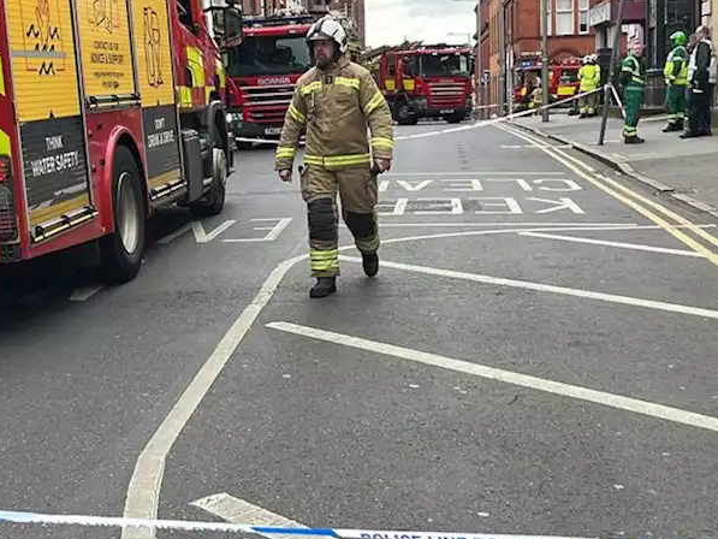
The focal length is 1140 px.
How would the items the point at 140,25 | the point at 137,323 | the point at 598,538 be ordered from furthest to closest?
the point at 140,25 → the point at 137,323 → the point at 598,538

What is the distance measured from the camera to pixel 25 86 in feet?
22.4

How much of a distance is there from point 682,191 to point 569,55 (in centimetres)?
6117

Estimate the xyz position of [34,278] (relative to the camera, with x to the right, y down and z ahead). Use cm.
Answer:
(-263, 8, 911)

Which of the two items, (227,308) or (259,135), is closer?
(227,308)

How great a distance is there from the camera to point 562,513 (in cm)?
414

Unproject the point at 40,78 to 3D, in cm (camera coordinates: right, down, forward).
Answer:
(-201, -120, 705)

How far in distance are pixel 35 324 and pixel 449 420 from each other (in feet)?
11.0

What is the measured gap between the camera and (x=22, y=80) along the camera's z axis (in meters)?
6.77

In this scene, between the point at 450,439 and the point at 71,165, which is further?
the point at 71,165

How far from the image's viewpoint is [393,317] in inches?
289

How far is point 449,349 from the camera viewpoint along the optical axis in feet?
21.2

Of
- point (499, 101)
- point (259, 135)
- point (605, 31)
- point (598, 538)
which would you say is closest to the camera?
point (598, 538)

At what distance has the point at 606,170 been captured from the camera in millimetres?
17860

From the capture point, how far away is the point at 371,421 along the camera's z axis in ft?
16.9

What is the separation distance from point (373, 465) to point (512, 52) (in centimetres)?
7295

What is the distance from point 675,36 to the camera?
2354 centimetres

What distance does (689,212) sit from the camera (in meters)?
12.4

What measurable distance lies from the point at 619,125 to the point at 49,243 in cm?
2583

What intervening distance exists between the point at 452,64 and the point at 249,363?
3717 centimetres

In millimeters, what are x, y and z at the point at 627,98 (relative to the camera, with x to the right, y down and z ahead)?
(5055, -3257, 22051)

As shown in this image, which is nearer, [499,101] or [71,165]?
[71,165]

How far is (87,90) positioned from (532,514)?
5049 millimetres
